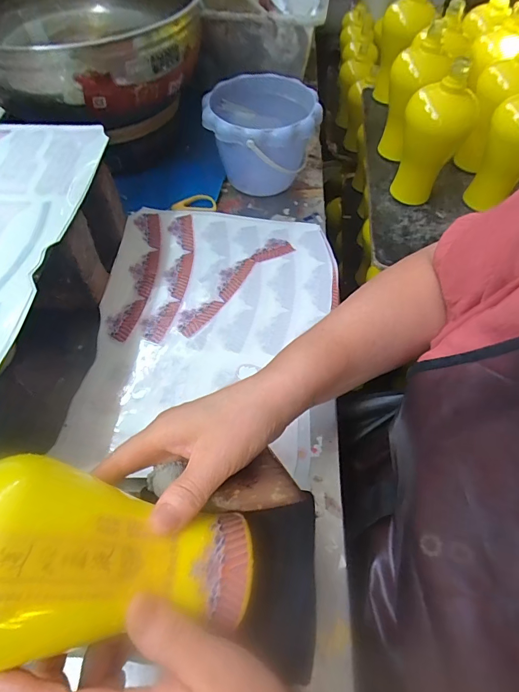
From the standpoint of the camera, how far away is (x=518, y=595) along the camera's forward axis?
0.18 m

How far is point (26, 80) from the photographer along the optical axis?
440mm

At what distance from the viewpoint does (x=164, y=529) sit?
8.98 inches

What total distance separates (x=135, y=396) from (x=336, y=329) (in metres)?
0.22

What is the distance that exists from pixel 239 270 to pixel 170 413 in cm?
27.7

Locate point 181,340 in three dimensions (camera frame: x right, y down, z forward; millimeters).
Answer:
(-88, -6, 448)

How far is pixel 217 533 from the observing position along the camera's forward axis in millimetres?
246

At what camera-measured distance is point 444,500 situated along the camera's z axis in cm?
22.5

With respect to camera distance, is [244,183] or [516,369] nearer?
[516,369]

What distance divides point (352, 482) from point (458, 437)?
20.5cm

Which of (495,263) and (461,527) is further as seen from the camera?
(495,263)

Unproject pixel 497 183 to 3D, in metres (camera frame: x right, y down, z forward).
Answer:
(0.401, -0.274, 0.666)

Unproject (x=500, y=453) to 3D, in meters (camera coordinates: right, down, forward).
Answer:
(0.122, 0.055, 0.201)

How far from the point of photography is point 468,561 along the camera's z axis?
0.21m

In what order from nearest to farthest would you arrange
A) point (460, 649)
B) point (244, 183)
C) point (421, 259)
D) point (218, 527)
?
point (460, 649)
point (218, 527)
point (421, 259)
point (244, 183)

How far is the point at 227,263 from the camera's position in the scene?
516 mm

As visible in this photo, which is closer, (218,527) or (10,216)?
(218,527)

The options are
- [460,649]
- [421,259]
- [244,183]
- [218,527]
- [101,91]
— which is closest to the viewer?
[460,649]

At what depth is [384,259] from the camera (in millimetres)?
627

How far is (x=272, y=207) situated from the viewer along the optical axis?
58.5cm

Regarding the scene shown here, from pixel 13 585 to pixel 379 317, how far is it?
0.942 feet

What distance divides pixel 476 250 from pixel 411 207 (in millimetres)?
452

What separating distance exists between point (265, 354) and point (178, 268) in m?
0.17
